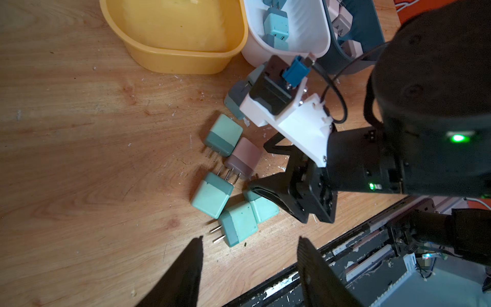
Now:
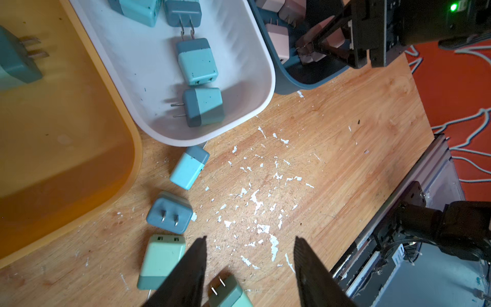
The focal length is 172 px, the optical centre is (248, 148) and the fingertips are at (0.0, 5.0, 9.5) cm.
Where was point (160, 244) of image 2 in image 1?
[228, 118]
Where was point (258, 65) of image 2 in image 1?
[317, 37]
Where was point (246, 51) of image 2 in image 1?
[310, 29]
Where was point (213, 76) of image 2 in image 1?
[286, 35]
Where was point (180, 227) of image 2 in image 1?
[241, 114]
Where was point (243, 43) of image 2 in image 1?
[308, 26]
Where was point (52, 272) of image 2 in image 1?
[152, 107]
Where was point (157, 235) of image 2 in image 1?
[225, 115]
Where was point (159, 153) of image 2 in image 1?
[237, 69]
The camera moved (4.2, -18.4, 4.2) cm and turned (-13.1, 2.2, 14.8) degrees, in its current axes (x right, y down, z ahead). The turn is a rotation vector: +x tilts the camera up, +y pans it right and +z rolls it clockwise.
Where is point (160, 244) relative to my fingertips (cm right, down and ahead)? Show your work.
In image 1: (228, 118)
Lens distortion: small
Without the rotation = (228, 118) rotated by (13.1, -2.2, -14.8) degrees = (207, 83)
Shift in y = 83 - 244 = -161 px
Pixels from centre = 83 - 148 = -65 px
Depth = (focal length * move down - pixels from centre * move ahead) / shift = (172 * (-18.4) - (-65) * 4.2) / (-161) = (-3164.8 - (-273)) / (-161) = -2891.8 / (-161) = 18.0 cm
Right of the camera: about -9.2 cm
Down from the camera: about 9.5 cm
Offset = (right, down, depth) - fingertips = (-9.2, 9.5, 18.0) - (0.0, 5.0, 9.5) = (-9.2, 4.5, 8.5) cm
Would the fingertips close on that exact spot? no
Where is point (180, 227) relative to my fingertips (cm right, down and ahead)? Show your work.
In image 1: (241, 114)
Lens distortion: small
Without the rotation = (241, 114) rotated by (13.1, -2.2, -14.8) degrees = (219, 75)
Shift in y = 75 - 227 = -152 px
Pixels from centre = 75 - 148 = -73 px
Depth = (focal length * move down - pixels from centre * move ahead) / shift = (172 * (-18.4) - (-73) * 4.2) / (-152) = (-3164.8 - (-306.6)) / (-152) = -2858.2 / (-152) = 18.8 cm
Right of the camera: about -7.4 cm
Down from the camera: about 8.1 cm
Offset = (right, down, depth) - fingertips = (-7.4, 8.1, 18.8) - (0.0, 5.0, 9.5) = (-7.4, 3.1, 9.3) cm
Would the fingertips close on that exact spot? no
